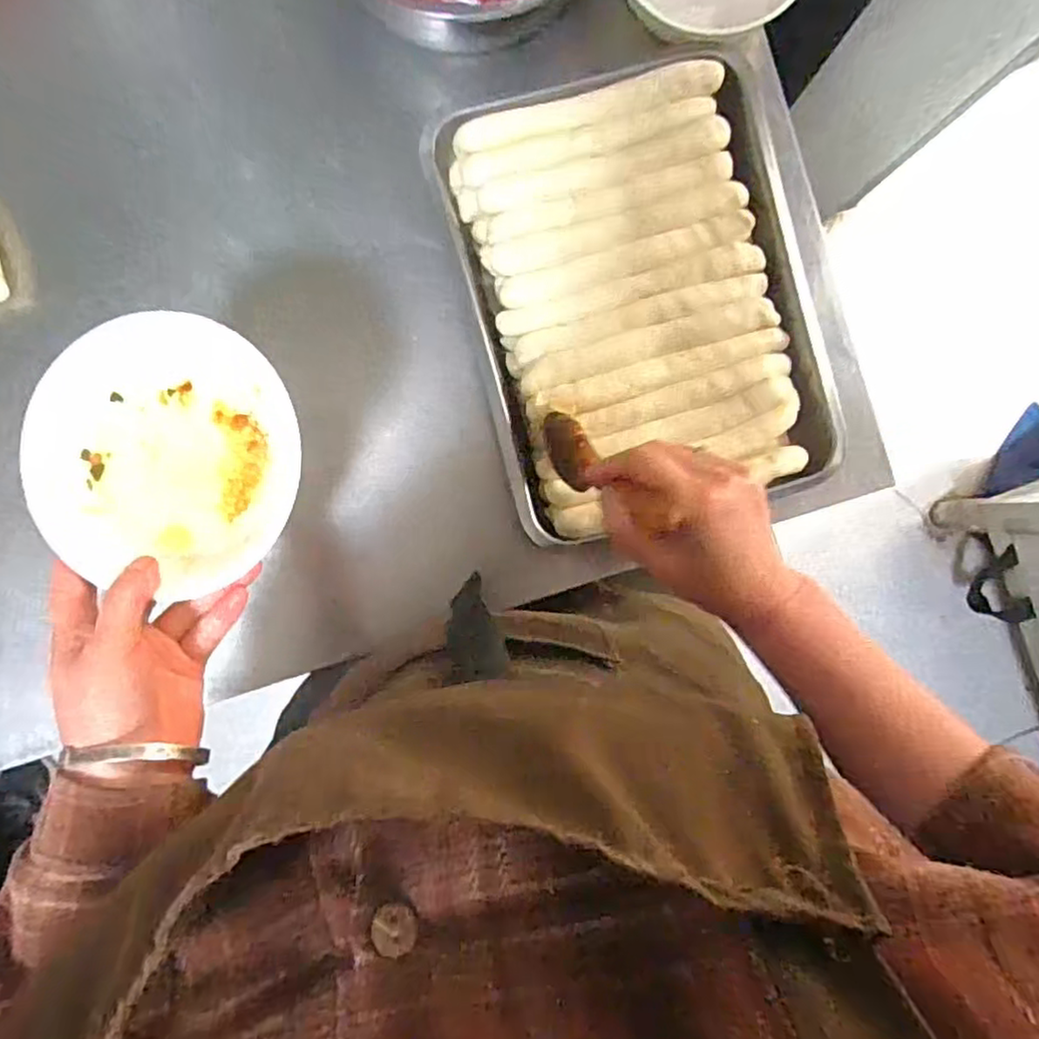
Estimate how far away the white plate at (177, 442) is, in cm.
35.7
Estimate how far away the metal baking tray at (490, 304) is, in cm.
51.0
